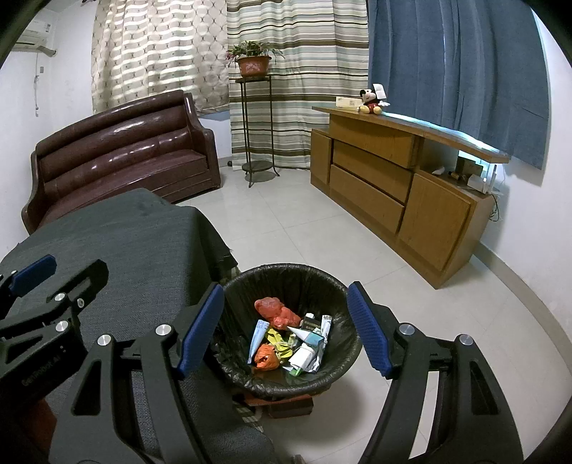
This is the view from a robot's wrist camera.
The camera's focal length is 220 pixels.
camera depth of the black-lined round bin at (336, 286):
0.35 m
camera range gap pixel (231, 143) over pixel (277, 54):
0.73 m
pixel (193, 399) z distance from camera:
0.14 m
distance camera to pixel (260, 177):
1.89 m
